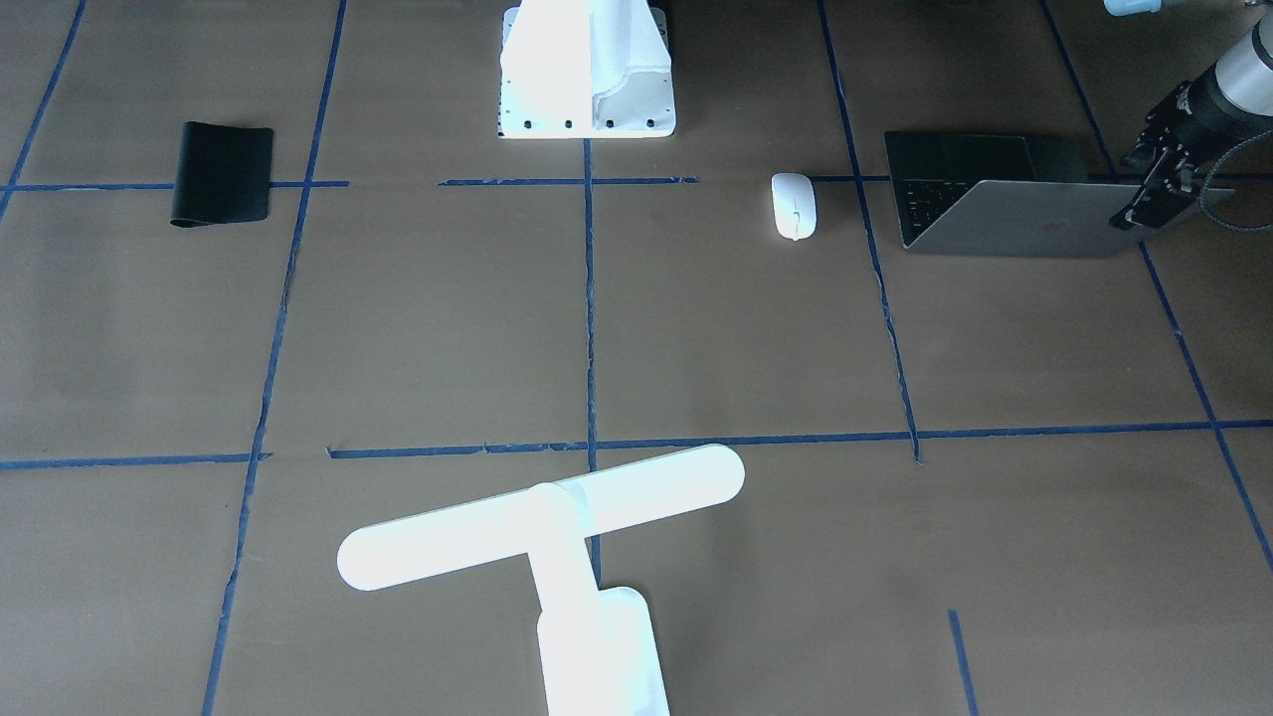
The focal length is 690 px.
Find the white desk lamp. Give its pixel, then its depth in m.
(598, 650), 0.420 m
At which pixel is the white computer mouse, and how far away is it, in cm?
(793, 194), 97.4 cm
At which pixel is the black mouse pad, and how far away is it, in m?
(223, 173), 0.969 m
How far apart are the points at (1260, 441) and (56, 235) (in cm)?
160.1
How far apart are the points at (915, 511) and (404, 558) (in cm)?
61.0
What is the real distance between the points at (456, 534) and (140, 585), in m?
0.533
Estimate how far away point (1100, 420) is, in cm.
87.8
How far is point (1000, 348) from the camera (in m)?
0.917
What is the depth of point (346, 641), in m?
0.737
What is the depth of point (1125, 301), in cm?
95.3
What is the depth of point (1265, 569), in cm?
80.9
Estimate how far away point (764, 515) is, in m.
0.808
